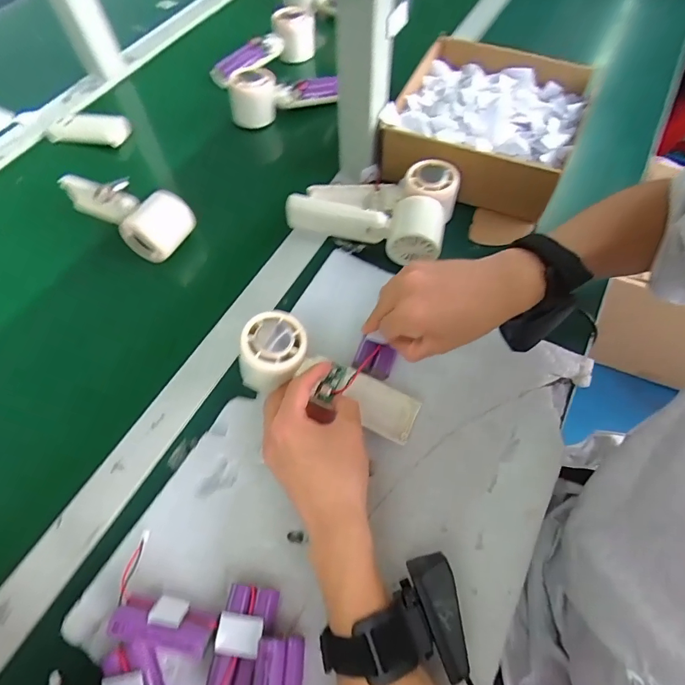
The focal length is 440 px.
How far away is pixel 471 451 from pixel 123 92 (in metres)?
0.729

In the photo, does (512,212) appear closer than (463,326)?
No

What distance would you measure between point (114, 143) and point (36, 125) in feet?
0.379

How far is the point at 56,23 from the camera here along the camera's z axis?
0.595 m

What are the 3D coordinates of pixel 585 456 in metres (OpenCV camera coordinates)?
(0.286, 0.134, 0.513)

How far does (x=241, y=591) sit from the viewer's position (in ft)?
1.044

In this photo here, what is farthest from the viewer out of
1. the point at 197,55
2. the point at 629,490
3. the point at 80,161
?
the point at 197,55

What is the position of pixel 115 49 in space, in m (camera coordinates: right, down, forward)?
(-0.335, -0.432, 0.644)

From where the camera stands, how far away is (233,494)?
364 mm

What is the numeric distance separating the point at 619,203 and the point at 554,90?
0.856 ft

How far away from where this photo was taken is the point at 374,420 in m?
0.377

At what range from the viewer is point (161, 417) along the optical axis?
0.403 metres

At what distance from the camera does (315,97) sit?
0.616 metres

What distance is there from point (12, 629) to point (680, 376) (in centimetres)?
142.5

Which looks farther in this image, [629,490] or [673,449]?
[629,490]

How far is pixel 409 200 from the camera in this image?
0.462 metres

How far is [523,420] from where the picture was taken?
380 mm

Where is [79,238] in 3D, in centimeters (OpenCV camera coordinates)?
(-31.7, -12.5, 52.7)

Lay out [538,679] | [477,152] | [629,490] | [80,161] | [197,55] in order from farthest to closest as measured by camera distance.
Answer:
[197,55] → [80,161] → [477,152] → [538,679] → [629,490]

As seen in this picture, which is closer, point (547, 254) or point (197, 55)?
point (547, 254)

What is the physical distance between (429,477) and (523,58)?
1.725 ft

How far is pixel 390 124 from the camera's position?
48.8 centimetres

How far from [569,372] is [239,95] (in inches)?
20.53
